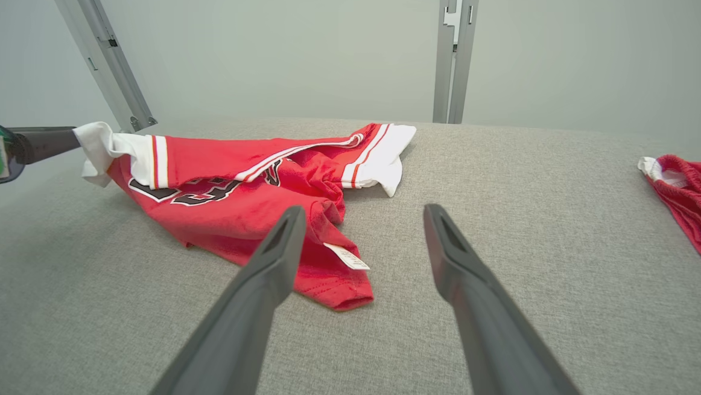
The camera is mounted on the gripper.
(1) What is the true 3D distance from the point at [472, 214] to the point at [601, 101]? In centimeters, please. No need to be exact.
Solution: ~62 cm
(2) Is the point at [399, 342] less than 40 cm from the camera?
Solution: Yep
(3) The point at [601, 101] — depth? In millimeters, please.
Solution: ~639 mm
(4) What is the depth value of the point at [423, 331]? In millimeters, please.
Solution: ~202 mm
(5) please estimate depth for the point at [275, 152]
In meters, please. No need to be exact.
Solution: ~0.35 m
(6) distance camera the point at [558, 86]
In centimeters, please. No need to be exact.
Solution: ~65 cm
